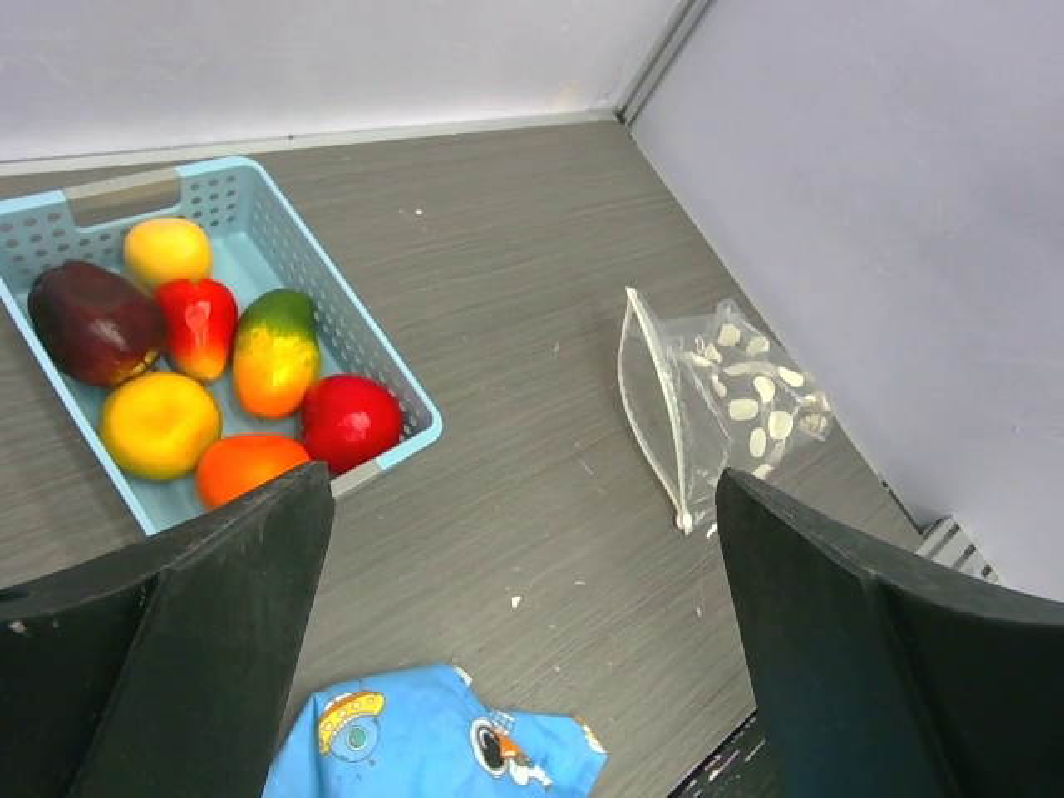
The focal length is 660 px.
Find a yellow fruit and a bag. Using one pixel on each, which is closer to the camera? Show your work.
Yellow fruit: at (160, 419), depth ≈ 44.0 cm
Bag: at (715, 398), depth ≈ 65.4 cm
Compare the depths: 44.0 < 65.4
Answer: yellow fruit
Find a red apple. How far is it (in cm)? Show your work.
Location: (353, 419)
Edges: (302, 441), (391, 396)
Size in the image = sqrt((391 - 302)^2 + (441 - 396)^2) = 100 px
Physical size ≈ 7.3 cm
Distance = focal length * physical size / size in the image = 660 * 7.3 / 100 = 48.2 cm
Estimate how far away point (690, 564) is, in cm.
63.4
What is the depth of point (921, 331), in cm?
78.3
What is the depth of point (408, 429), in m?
0.53
